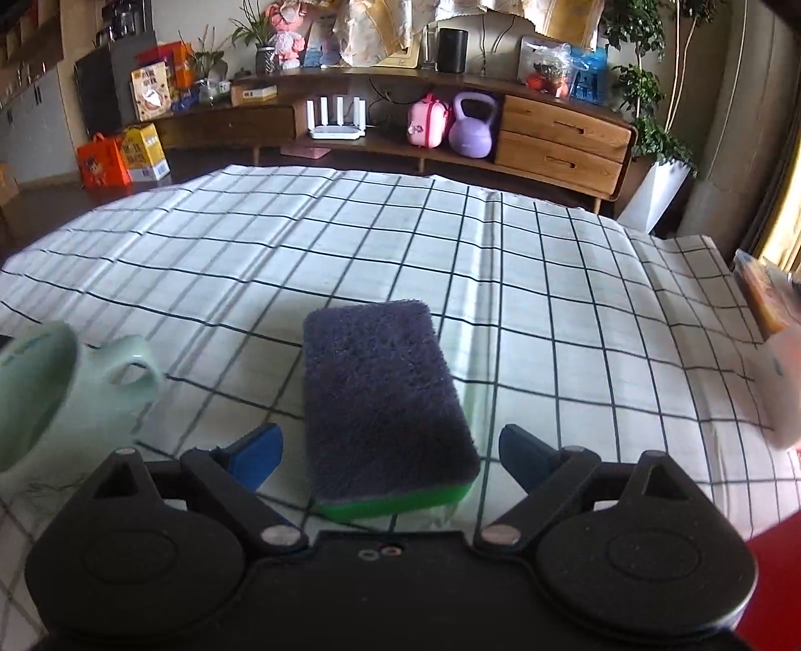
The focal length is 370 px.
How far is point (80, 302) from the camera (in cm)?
24.0
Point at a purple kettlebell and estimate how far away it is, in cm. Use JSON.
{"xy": [471, 136], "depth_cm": 122.1}
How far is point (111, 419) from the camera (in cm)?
13.2
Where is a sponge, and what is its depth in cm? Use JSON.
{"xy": [390, 446], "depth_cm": 14.5}
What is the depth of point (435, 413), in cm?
15.6
